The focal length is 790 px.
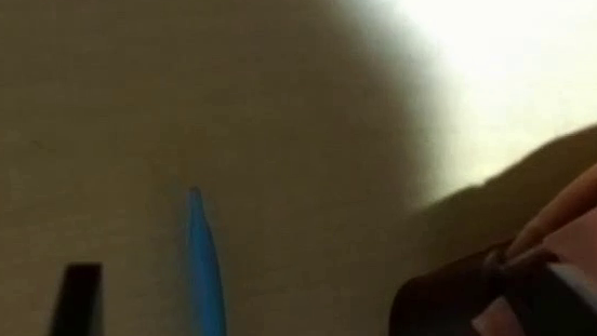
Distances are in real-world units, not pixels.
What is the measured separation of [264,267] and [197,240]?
2.8 cm

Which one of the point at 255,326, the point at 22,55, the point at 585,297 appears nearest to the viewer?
the point at 585,297

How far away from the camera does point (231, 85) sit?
0.931 ft

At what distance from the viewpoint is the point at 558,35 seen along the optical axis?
29.9 centimetres

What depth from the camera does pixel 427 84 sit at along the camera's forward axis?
0.295 metres

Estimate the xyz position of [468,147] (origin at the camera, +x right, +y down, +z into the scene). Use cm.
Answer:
(6.0, -0.7, 30.1)

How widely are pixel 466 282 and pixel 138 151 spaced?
4.70 inches

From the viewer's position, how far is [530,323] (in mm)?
170

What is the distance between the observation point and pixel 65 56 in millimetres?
273

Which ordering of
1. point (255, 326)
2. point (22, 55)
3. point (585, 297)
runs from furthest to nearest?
point (255, 326) > point (22, 55) > point (585, 297)

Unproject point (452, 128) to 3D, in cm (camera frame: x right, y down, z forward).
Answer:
(5.4, -1.4, 29.9)

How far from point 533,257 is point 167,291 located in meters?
0.127

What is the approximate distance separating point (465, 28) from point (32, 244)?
0.173 metres

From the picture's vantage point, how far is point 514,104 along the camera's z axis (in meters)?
0.301

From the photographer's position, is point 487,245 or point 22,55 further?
point 487,245

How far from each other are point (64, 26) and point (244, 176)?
0.275ft

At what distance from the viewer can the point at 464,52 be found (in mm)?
295

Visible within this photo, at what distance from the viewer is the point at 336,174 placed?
0.969 feet

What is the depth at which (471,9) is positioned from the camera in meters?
0.292

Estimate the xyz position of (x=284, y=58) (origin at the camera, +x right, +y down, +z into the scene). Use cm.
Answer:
(-0.6, -3.8, 28.5)

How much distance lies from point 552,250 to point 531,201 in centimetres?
7.7
